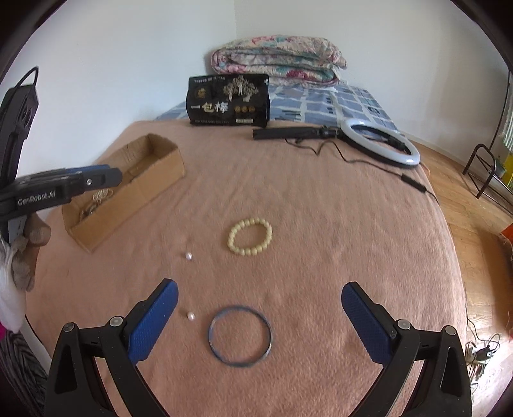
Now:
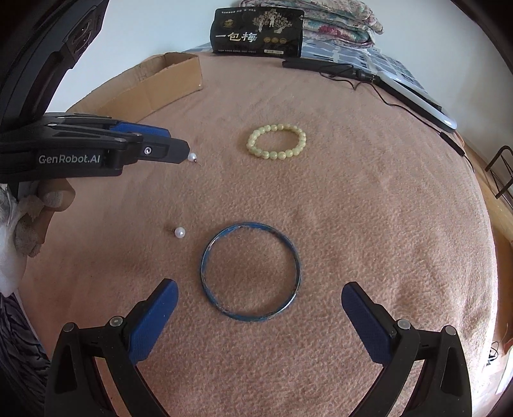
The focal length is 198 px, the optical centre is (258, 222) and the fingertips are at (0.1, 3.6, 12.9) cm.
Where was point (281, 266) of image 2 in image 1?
[259, 332]
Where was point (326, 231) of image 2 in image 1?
[288, 305]
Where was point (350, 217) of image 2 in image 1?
[305, 292]
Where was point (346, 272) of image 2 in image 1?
[303, 331]
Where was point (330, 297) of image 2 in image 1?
[293, 348]
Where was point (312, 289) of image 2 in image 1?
[280, 344]
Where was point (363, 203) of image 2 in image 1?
[316, 279]
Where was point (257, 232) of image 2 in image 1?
[242, 312]
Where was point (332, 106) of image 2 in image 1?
[295, 184]
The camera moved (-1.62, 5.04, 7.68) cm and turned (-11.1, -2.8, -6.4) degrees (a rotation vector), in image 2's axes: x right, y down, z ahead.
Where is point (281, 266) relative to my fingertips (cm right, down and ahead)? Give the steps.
Match in image 1: (259, 332)
Lens distortion: too large to triangulate
Estimated depth ≈ 13.3 cm
Right of the camera = (x - centre x) · depth / focal length = (281 - 258) · 13.3 / 198 = 1.5 cm
Down from the camera = (y - centre y) · depth / focal length = (266 - 222) · 13.3 / 198 = 3.0 cm
From the fingertips = (right, down, depth) - fingertips = (1.5, 3.0, 13.3) - (0.1, 3.6, 12.9) = (1.4, -0.6, 0.4) cm
Would the fingertips close on that exact spot? maybe
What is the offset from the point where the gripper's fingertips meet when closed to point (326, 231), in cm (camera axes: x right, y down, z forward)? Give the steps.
Match in image 1: (288, 305)
Lens distortion: small
Corrected for the turn = (288, 305) rotated by (11.1, 2.8, 6.4) degrees = (289, 266)
Disparity in x = 289 - 326 = -37 px
Pixels from centre = 289 - 258 = 31 px
Depth = (focal length · move right - pixels from centre · move ahead) / disparity = (198 · (-1.62) - 31 · 7.68) / (-37) = (-320.76 - 238.08) / (-37) = -558.84 / (-37) = 15.1 cm
Right of the camera ≈ 5.5 cm
Down from the camera ≈ 0.7 cm
From the fingertips = (right, down, depth) - fingertips = (5.5, 0.7, 15.1) - (0.1, 3.6, 12.9) = (5.4, -2.9, 2.2) cm
Would the fingertips close on that exact spot? no
